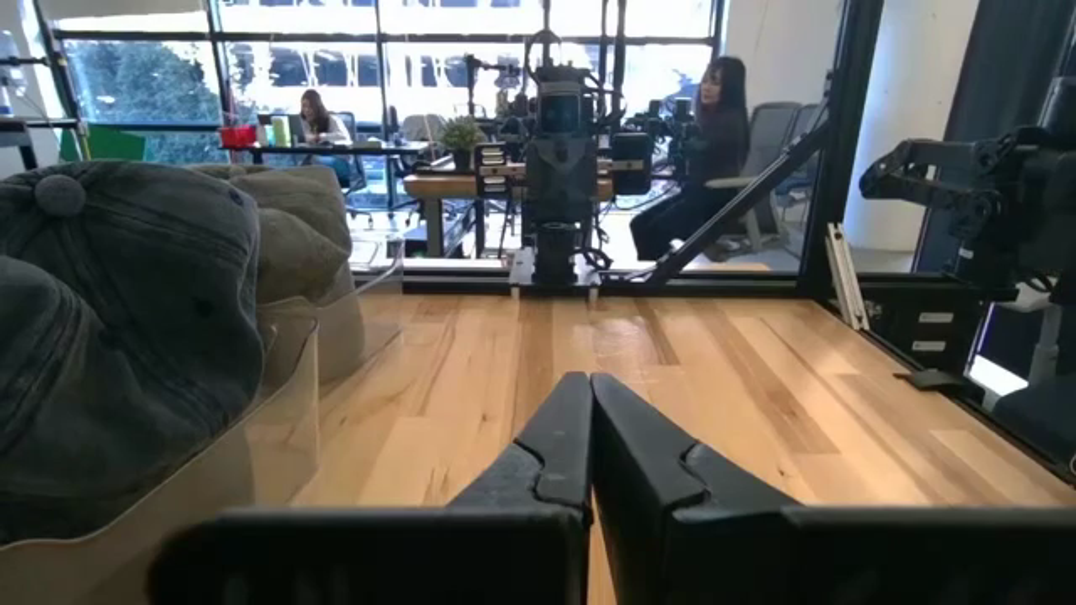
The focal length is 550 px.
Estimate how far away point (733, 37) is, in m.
4.088
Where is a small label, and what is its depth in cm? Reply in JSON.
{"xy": [928, 318], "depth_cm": 77.0}
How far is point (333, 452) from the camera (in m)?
0.424
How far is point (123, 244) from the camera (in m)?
0.242
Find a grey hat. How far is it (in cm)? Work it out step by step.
Position in the image: (131, 343)
Endpoints: (131, 163), (131, 503)
Span in the image = 503 - 163 = 340 px
True span: about 15.1 cm
Distance = focal length * true span / span in the image = 550 * 15.1 / 340 = 24.4 cm
